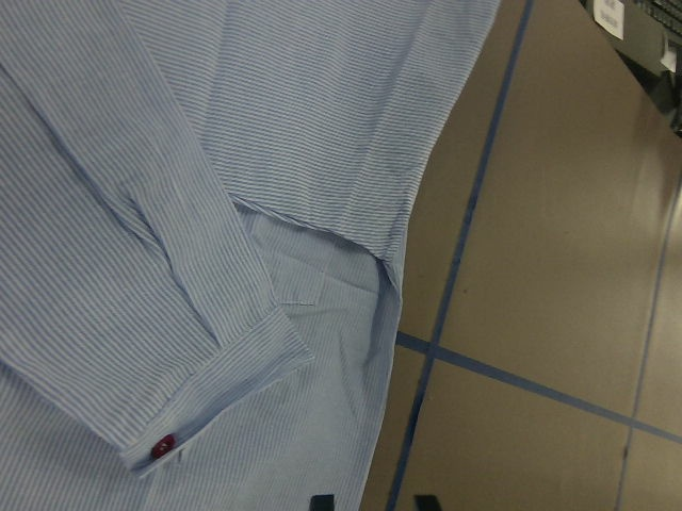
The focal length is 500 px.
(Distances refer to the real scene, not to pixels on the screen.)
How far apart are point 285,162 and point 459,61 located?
161 mm

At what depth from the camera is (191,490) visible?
273mm

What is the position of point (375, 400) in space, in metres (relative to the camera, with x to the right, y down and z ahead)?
(0.024, 0.099, 0.345)

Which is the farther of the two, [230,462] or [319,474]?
[319,474]

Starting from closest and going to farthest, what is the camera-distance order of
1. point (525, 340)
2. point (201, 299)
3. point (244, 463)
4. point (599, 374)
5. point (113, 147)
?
point (113, 147) < point (201, 299) < point (244, 463) < point (525, 340) < point (599, 374)

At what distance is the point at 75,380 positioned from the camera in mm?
227

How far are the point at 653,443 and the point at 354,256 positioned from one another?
0.56 m

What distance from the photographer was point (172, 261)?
0.851 feet

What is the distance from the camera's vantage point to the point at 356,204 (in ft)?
1.10

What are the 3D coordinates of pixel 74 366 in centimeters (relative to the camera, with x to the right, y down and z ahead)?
(-12.4, 5.0, 22.9)

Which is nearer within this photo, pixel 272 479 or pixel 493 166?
pixel 272 479

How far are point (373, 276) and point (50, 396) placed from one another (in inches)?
8.08

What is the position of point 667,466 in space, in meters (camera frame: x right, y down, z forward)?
(0.446, 0.285, 0.673)

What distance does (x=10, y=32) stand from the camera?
22.0cm

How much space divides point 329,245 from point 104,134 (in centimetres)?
14.7

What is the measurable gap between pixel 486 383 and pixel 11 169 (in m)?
0.38

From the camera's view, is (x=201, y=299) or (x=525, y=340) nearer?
(x=201, y=299)

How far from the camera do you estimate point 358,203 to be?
336 mm

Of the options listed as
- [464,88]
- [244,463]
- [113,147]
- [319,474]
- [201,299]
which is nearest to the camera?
[113,147]

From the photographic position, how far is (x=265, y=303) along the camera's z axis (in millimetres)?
295

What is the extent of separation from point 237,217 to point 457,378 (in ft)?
0.77

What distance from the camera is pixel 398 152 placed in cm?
35.0

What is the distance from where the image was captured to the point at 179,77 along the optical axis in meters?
0.27
